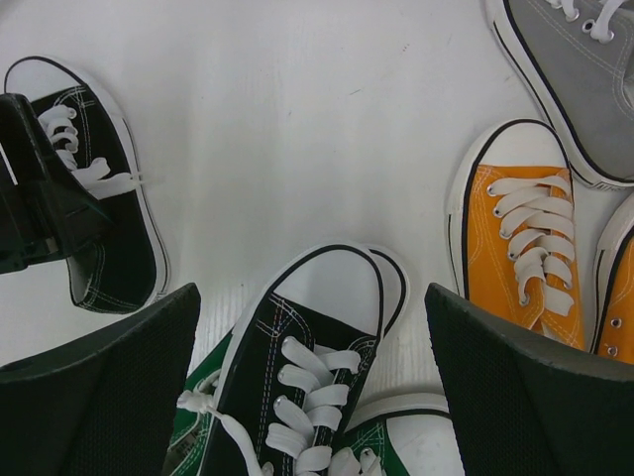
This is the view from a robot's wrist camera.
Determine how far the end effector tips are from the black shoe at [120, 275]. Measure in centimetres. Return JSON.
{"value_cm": 21.3}
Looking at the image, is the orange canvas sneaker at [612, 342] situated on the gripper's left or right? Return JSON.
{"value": "right"}
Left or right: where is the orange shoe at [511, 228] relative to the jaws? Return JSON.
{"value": "right"}
